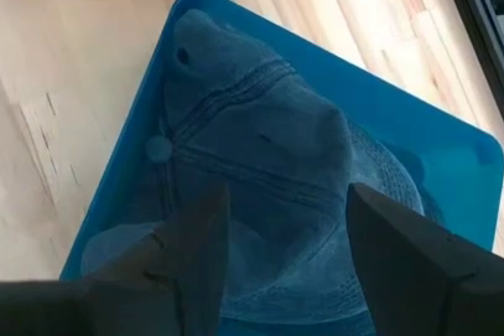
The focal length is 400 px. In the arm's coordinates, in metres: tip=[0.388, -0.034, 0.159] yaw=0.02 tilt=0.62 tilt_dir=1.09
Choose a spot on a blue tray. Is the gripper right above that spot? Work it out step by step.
Blue tray: at (469, 154)
Spot straight below the gripper: (187, 201)
Gap right in the image: about 0.203 m
Gap up in the image: about 0.034 m
Image right, in the arm's axes = (cos(yaw), sin(yaw)) = (cos(0.02), sin(0.02)) = (1.000, 0.020)
Image up, in the arm's axes = (-sin(yaw), cos(yaw)) = (-0.020, 1.000)
Move = gap right * image right + gap up * image up = 0.203 * (1.000, 0.020) + 0.034 * (-0.020, 1.000) = (0.202, 0.038) m
Goal = tip + move = (0.388, -0.034) + (0.202, 0.038) = (0.590, 0.004) m
Distance to move = sqrt(0.202^2 + 0.038^2) = 0.206 m
Lined up (within 0.02 m)? 0.206 >= 0.02, so no
